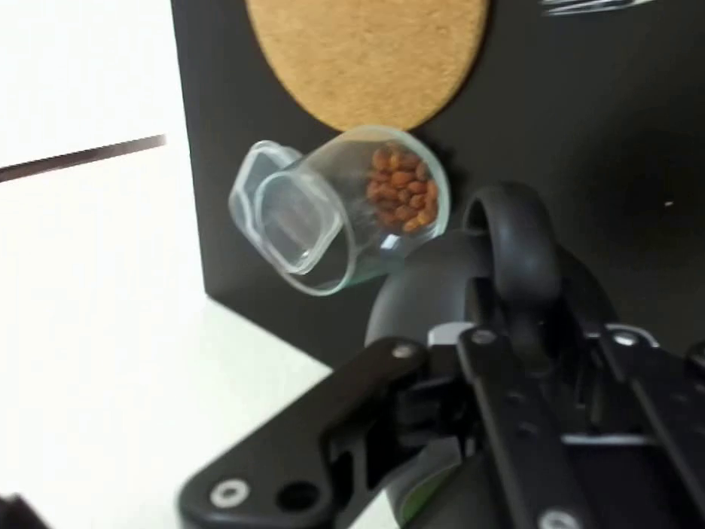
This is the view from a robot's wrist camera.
The width of the looped handle is 19 mm.
The looped handle sits 158 mm from the camera.
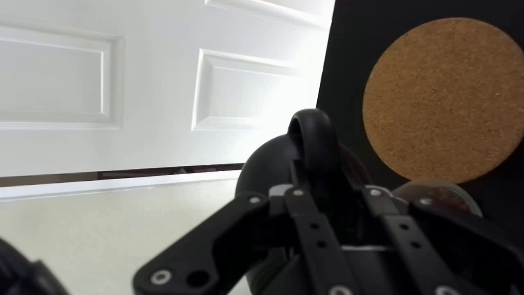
The looped handle sits 168 mm from the camera.
